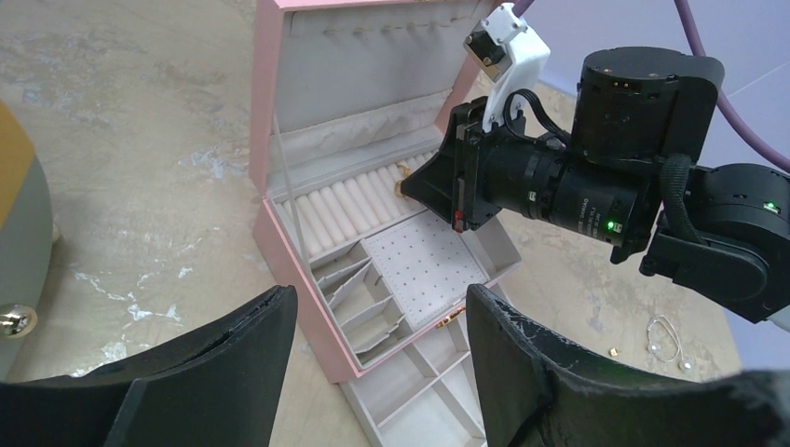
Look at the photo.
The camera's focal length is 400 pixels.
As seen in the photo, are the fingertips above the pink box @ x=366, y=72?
No.
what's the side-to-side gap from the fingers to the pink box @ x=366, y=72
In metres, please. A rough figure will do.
0.02 metres to the left to line up with the pink box @ x=366, y=72.
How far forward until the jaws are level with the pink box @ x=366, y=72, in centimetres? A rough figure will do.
23 centimetres or so.
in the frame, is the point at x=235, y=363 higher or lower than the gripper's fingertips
The point at x=235, y=363 is lower in the frame.
